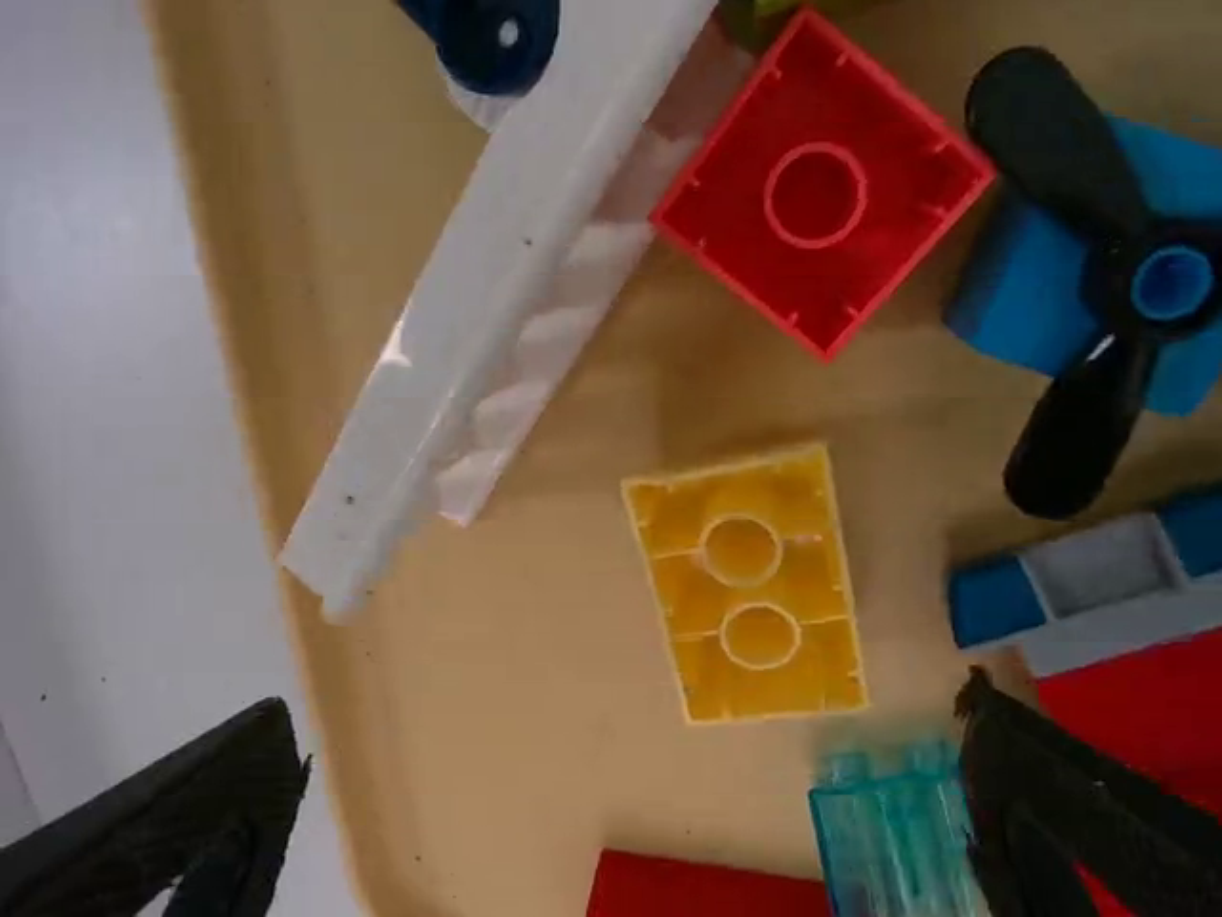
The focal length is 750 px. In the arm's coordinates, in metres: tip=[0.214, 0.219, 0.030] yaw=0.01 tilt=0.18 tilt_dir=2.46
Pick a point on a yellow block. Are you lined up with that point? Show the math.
Yellow block: pixel (747, 583)
Spot straight below the gripper: (657, 610)
Offset right in the picture ≈ 0.015 m
Offset up in the picture ≈ 0.007 m
Picture right, in the arm's axes = (cos(yaw), sin(yaw)) = (cos(0.01), sin(0.01)) = (1.000, 0.010)
Picture up, in the arm's axes = (-sin(yaw), cos(yaw)) = (-0.010, 1.000)
Move = offset right · picture right + offset up · picture up = 0.015 · (1.000, 0.010) + 0.007 · (-0.010, 1.000) = (0.015, 0.007) m
Target = tip + move = (0.214, 0.219) + (0.015, 0.007) = (0.229, 0.226) m
Distance to move = √(0.015² + 0.007²) = 0.017 m
Lined up (within 0.02 m)? 0.017 < 0.02, so yes
